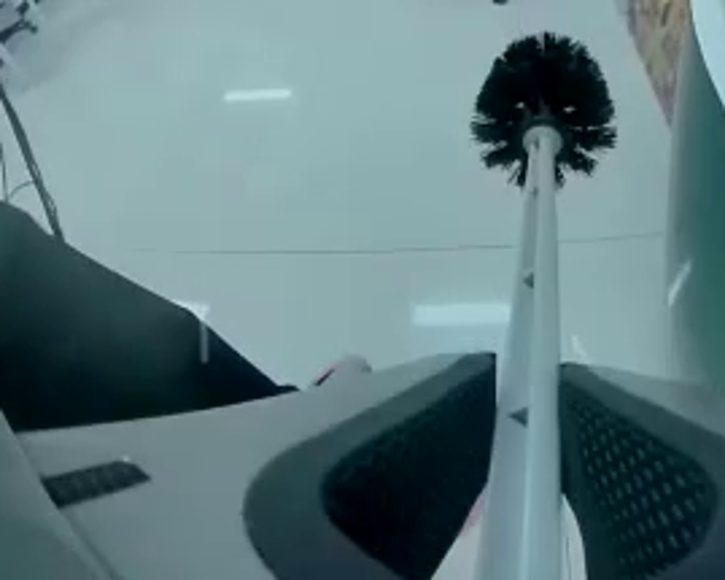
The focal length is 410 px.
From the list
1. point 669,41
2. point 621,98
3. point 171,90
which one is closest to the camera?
point 669,41

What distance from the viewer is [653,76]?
84.6 cm

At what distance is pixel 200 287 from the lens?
3.644 ft

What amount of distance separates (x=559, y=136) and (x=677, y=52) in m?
0.954

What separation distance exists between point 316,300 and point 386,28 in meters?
1.034

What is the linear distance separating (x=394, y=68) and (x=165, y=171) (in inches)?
32.22

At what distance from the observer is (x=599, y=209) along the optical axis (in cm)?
80.1

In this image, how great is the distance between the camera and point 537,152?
0.512 feet

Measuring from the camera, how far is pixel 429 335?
0.851m

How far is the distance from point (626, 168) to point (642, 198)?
97 mm

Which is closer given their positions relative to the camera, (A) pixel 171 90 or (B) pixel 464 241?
(B) pixel 464 241

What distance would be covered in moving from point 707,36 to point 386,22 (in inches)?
55.87

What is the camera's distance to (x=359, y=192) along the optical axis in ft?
3.452

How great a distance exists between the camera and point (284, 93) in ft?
4.367

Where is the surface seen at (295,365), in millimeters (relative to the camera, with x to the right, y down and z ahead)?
(-141, 157, 936)

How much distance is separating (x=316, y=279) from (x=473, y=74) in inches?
29.58

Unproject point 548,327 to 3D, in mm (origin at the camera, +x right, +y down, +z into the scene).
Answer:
(53, 14, 116)

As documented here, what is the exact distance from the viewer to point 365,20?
139.8 centimetres

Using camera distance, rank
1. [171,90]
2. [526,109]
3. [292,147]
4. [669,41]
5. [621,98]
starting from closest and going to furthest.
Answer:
[526,109] < [669,41] < [621,98] < [292,147] < [171,90]

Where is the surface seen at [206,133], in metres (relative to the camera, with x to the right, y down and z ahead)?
(-0.546, -0.478, 1.369)

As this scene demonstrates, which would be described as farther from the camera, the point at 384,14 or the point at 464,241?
the point at 384,14

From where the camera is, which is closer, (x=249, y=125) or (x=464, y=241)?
(x=464, y=241)

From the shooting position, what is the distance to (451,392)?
0.325ft
